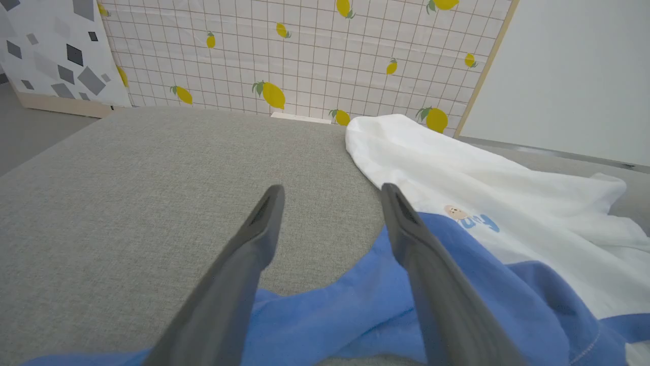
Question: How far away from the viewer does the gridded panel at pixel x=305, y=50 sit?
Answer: 78.1 cm

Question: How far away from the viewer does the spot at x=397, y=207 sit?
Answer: 9.1 cm

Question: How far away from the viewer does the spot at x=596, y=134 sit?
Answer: 101.4 cm

